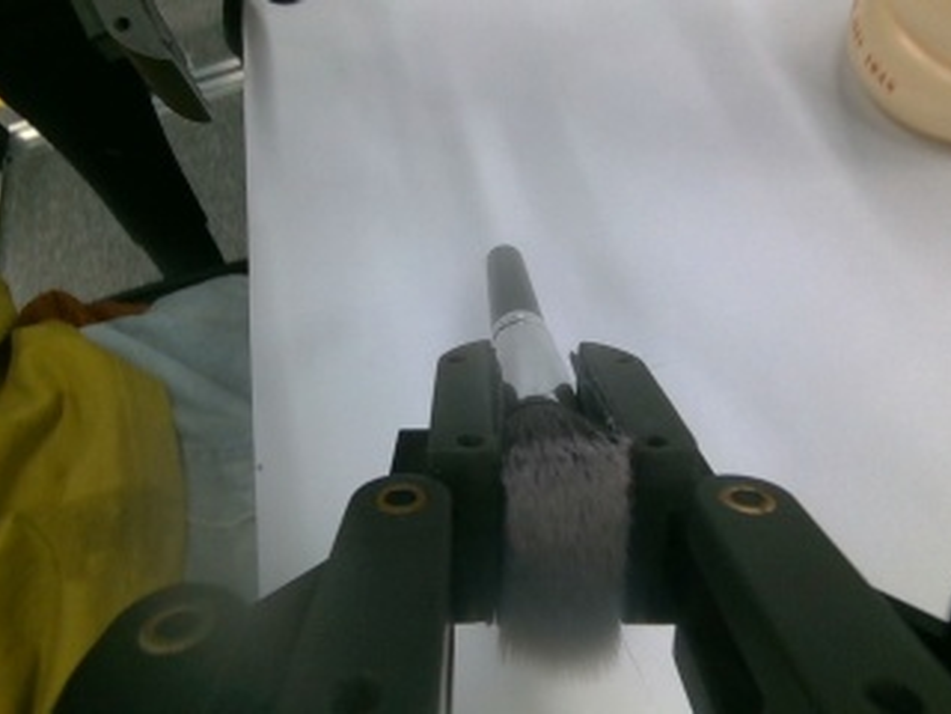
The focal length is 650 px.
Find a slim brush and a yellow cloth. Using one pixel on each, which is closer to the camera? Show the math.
Slim brush: at (569, 468), depth ≈ 7.6 cm
Yellow cloth: at (16, 498), depth ≈ 26.3 cm
Compare the depths: 7.6 < 26.3
Answer: slim brush
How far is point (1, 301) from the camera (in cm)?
36.9
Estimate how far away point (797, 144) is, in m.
0.264
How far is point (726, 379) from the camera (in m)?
0.231
